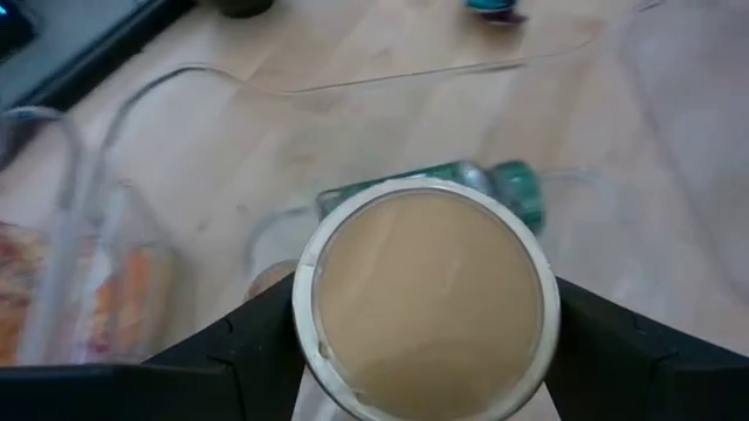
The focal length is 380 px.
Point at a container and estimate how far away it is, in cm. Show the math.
Location: (442, 372)
Edges: (293, 298), (558, 298)
Size in pixels = 558 − 293 = 265 px
True size ≈ 5.6 cm
Depth = focal length × true size ÷ size in pixels = 380 × 5.6 ÷ 265 = 8.0 cm
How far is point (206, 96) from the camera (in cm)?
29.2
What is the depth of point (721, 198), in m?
0.218
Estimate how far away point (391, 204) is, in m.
0.088
